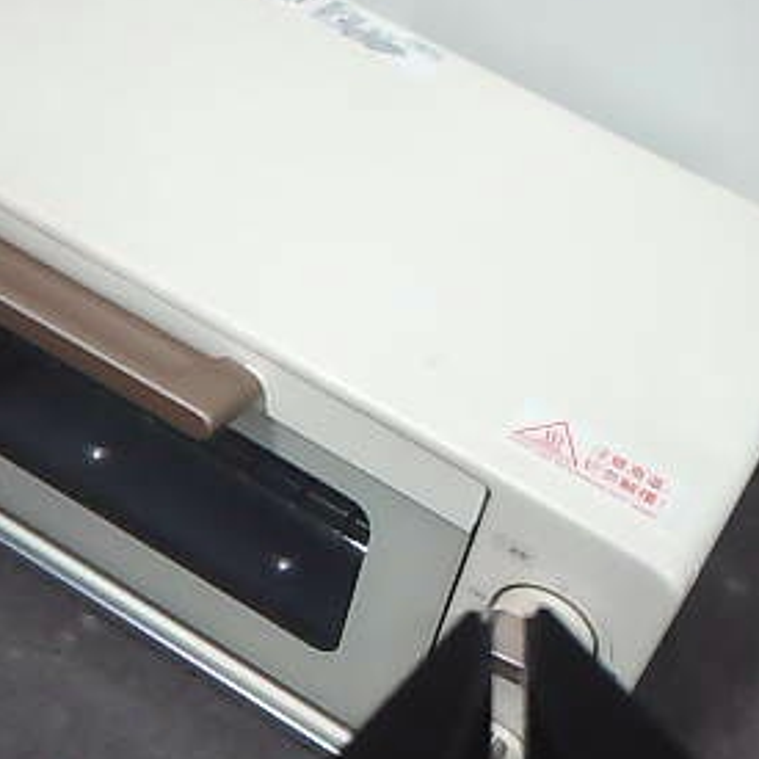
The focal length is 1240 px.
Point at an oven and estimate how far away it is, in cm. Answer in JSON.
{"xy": [371, 158], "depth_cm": 46.2}
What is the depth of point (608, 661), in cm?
38.2
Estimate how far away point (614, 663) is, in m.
0.38
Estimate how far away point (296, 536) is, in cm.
43.3
